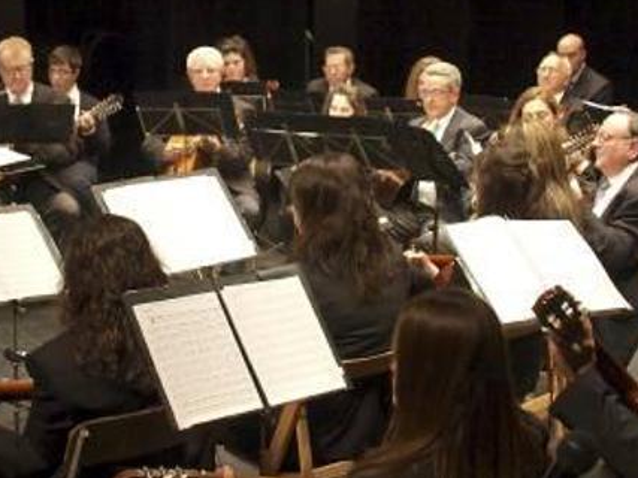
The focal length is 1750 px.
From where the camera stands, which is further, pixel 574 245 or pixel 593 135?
pixel 593 135

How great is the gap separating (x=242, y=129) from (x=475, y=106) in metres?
1.19

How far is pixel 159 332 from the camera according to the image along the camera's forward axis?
3871mm

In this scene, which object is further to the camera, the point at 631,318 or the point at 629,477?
the point at 631,318

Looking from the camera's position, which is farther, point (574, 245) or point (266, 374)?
point (574, 245)

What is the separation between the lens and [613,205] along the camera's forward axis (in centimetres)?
604

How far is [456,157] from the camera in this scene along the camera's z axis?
795 centimetres

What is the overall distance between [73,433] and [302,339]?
27.3 inches

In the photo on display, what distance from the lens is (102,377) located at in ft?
13.0

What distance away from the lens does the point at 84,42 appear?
1220cm

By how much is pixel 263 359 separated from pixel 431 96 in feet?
13.6

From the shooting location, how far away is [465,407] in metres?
3.10

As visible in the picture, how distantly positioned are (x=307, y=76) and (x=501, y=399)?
373 inches

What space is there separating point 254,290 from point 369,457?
111cm

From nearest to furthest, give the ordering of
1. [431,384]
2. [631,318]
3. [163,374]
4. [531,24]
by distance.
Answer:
1. [431,384]
2. [163,374]
3. [631,318]
4. [531,24]

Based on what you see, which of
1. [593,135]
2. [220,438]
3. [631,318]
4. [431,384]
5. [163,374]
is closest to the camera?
[431,384]

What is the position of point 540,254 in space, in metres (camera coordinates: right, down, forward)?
(0.63, 0.04, 5.07)

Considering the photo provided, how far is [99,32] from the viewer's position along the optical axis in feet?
39.9

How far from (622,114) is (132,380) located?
9.90 feet

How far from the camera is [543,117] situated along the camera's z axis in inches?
247

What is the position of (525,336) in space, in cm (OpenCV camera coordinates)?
(61, 29, 526)

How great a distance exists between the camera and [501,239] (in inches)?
200

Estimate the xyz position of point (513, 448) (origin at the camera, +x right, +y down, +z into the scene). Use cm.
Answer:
(35, 38, 316)
